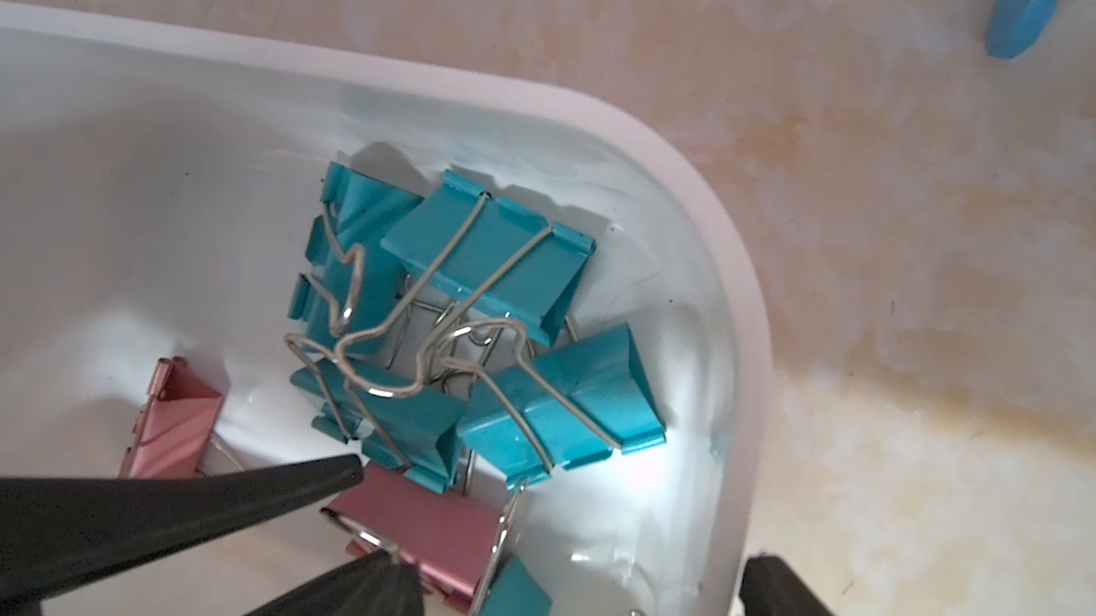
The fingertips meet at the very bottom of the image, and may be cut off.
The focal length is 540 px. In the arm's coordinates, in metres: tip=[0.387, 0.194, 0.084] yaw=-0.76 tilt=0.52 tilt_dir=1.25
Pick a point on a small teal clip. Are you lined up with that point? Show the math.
Small teal clip: at (497, 231)
Where the gripper would land: (627, 474)
Offset right in the picture ≈ -0.039 m
Offset up in the picture ≈ 0.071 m
Picture right, in the arm's axes = (cos(yaw), sin(yaw)) = (cos(-0.76), sin(-0.76)) = (0.725, -0.689)
Picture up, in the arm's axes = (-sin(yaw), cos(yaw)) = (0.689, 0.725)
Move = offset right × picture right + offset up × picture up = -0.039 × (0.725, -0.689) + 0.071 × (0.689, 0.725) = (0.021, 0.078) m
Goal = tip + move = (0.387, 0.194) + (0.021, 0.078) = (0.408, 0.272) m
Distance to move = √(0.021² + 0.078²) = 0.081 m
Lined up (within 0.02 m)? 0.081 ≥ 0.02, so no
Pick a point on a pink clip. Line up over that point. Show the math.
Pink clip: at (173, 427)
Where the gripper would land: (627, 474)
Offset right in the picture ≈ -0.165 m
Offset up in the picture ≈ 0.006 m
Picture right, in the arm's axes = (cos(yaw), sin(yaw)) = (cos(-0.76), sin(-0.76)) = (0.725, -0.689)
Picture up, in the arm's axes = (-sin(yaw), cos(yaw)) = (0.689, 0.725)
Move = offset right × picture right + offset up × picture up = -0.165 × (0.725, -0.689) + 0.006 × (0.689, 0.725) = (-0.115, 0.118) m
Goal = tip + move = (0.387, 0.194) + (-0.115, 0.118) = (0.272, 0.312) m
Distance to move = √((-0.115)² + 0.118²) = 0.165 m
Lined up to begin with (within 0.02 m)? 0.165 ≥ 0.02, so no
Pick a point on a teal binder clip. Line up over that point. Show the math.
Teal binder clip: at (342, 298)
Where the gripper would land: (627, 474)
Offset right in the picture ≈ -0.091 m
Offset up in the picture ≈ 0.052 m
Picture right, in the arm's axes = (cos(yaw), sin(yaw)) = (cos(-0.76), sin(-0.76)) = (0.725, -0.689)
Picture up, in the arm's axes = (-sin(yaw), cos(yaw)) = (0.689, 0.725)
Move = offset right × picture right + offset up × picture up = -0.091 × (0.725, -0.689) + 0.052 × (0.689, 0.725) = (-0.030, 0.100) m
Goal = tip + move = (0.387, 0.194) + (-0.030, 0.100) = (0.357, 0.294) m
Distance to move = √((-0.030)² + 0.100²) = 0.104 m
Lined up to begin with (within 0.02 m)? 0.104 ≥ 0.02, so no
